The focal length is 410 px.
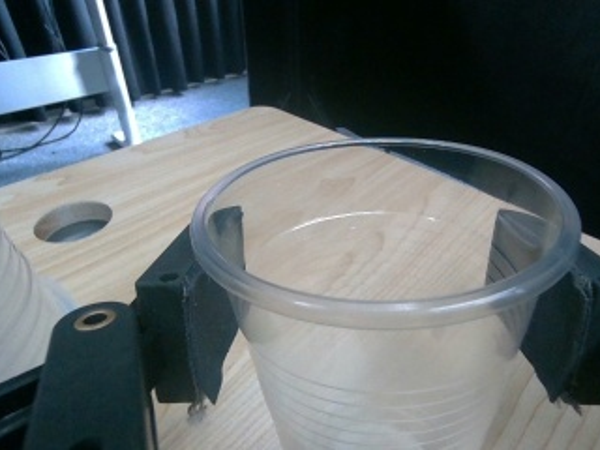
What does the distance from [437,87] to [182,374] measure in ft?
3.914

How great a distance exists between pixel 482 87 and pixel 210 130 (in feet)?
2.819

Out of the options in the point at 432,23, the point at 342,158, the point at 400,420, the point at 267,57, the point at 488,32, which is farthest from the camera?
the point at 267,57

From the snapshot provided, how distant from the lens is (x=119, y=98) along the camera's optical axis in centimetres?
153.2

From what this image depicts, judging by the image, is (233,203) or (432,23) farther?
(432,23)

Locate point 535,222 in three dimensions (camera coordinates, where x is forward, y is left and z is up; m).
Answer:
(0.083, -0.050, 0.001)

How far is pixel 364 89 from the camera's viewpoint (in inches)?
52.13

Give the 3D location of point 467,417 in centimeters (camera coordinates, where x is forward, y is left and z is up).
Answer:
(7.4, -3.1, -3.6)

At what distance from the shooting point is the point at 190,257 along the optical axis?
0.082 m

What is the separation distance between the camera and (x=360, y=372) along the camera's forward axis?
0.063 metres

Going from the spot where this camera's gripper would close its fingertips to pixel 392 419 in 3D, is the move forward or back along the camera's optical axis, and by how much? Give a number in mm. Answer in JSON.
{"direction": "back", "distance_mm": 43}

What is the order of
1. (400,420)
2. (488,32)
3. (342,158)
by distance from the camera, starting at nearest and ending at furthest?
(400,420), (342,158), (488,32)

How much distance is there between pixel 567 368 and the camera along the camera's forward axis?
0.070 metres

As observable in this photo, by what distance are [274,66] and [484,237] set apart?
1353 millimetres

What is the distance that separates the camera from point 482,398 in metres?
0.072

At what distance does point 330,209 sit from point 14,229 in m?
0.262

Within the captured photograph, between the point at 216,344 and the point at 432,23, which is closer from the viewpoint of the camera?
the point at 216,344

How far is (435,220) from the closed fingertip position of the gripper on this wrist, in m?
0.028

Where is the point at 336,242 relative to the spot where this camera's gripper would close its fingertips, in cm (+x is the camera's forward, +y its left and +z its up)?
(2.6, 0.5, 0.2)

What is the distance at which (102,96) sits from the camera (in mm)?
1945

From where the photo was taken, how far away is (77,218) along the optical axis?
0.322 meters

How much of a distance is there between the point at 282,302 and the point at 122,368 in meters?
0.024

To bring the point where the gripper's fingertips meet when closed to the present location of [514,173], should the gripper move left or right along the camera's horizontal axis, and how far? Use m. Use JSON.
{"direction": "right", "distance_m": 0.031}

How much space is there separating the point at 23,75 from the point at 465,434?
1.651 meters

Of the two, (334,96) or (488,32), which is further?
(334,96)

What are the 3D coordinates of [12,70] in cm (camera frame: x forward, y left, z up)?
(132.6, 89.1, 48.1)

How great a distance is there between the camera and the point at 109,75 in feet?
4.875
